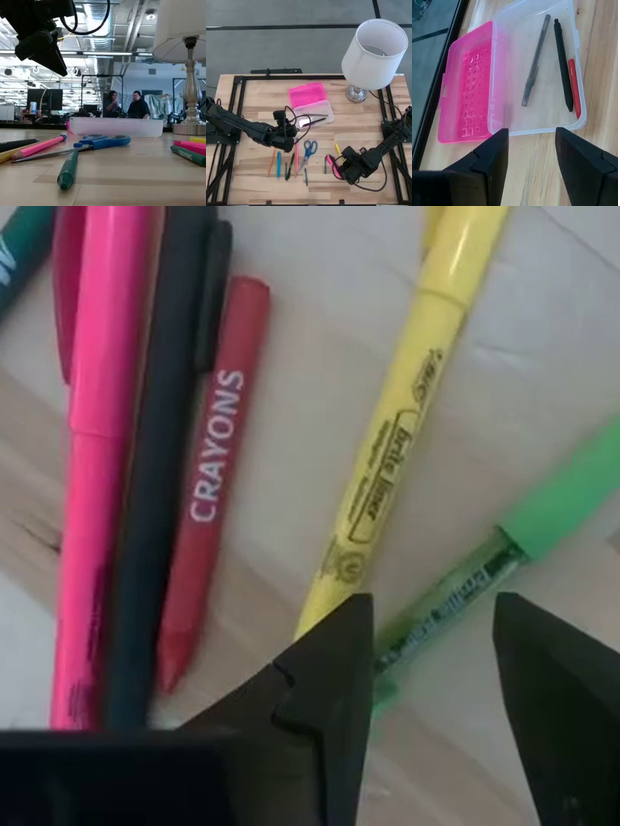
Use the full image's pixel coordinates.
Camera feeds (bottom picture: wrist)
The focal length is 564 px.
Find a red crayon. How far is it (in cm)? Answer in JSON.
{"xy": [212, 465], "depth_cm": 11.4}
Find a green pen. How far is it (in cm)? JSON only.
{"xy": [553, 500], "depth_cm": 11.0}
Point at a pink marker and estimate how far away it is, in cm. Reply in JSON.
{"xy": [96, 430], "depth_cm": 11.3}
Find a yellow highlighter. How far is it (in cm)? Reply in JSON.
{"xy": [407, 411], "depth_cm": 11.0}
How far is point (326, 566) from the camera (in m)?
0.115
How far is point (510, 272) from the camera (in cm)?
11.1
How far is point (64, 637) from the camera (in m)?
0.118
